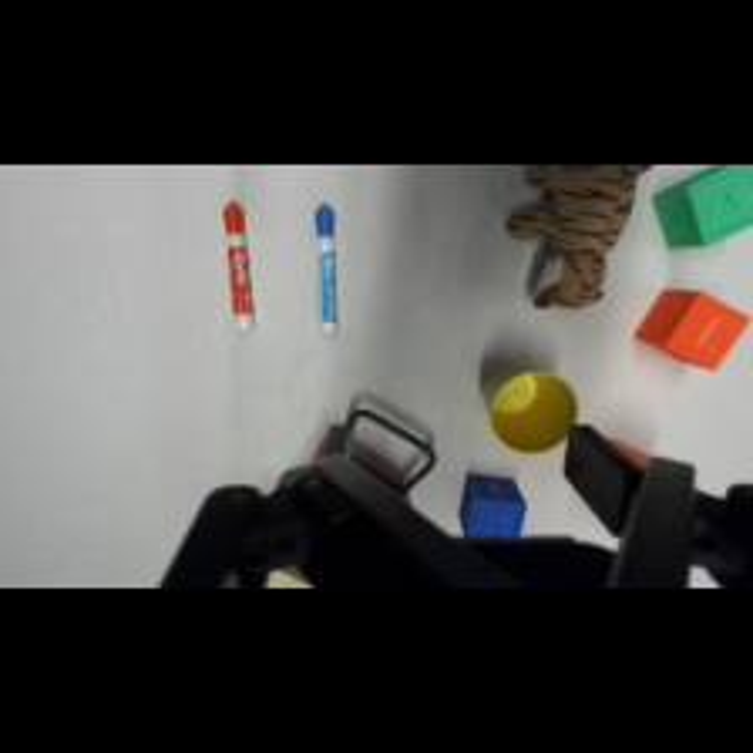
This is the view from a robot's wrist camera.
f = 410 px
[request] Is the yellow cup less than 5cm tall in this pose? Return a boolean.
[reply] false
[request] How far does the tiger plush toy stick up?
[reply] 7cm
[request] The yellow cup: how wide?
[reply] 9cm
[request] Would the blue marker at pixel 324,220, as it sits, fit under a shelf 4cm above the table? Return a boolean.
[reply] true
